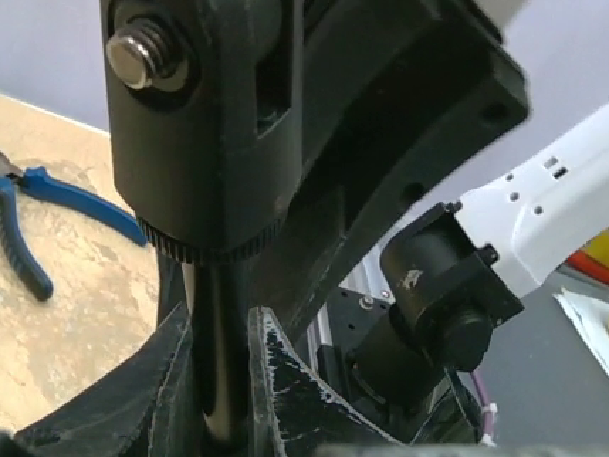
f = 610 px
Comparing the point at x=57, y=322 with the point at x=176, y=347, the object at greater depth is the point at x=57, y=322.
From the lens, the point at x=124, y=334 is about 41.1 cm away.
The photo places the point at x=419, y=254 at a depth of 41.2 cm.
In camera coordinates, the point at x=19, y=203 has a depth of 45.7 cm.
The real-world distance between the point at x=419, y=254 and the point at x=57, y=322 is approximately 24.2 cm.
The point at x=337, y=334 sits 51.1 cm from the camera.
